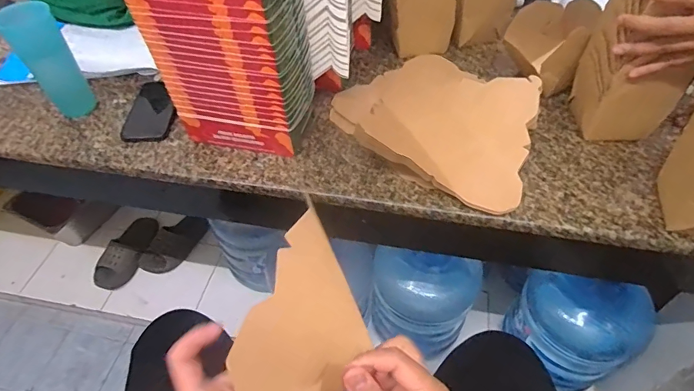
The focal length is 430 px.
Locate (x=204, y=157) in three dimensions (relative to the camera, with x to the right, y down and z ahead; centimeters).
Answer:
(-21.7, -5.8, 65.2)

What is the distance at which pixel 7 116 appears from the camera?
2.356ft

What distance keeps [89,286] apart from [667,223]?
155.6 centimetres

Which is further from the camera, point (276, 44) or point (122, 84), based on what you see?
point (122, 84)

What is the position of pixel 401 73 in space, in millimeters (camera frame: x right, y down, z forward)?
(96, -216, 760)

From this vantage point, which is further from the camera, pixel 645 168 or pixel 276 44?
pixel 645 168

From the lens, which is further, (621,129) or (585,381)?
(585,381)

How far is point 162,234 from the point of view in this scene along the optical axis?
148.8 centimetres

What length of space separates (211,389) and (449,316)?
2.608 feet

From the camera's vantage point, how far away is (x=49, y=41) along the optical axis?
66.9cm

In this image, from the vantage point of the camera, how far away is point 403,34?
0.746m

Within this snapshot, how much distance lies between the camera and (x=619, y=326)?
0.951m

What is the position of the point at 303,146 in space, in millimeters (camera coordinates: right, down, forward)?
(-67, -76, 663)

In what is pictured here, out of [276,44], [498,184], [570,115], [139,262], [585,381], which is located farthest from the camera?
[139,262]

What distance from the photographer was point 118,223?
1.512 meters

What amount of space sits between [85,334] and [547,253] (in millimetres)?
1406

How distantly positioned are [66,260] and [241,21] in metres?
1.360

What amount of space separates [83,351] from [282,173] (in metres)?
1.137

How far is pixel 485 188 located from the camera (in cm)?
58.6

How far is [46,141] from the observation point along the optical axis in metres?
0.676

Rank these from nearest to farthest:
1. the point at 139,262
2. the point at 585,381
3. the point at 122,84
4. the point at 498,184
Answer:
the point at 498,184 → the point at 122,84 → the point at 585,381 → the point at 139,262

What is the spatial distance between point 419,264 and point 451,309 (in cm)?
13.6

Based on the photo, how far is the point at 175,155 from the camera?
656 millimetres
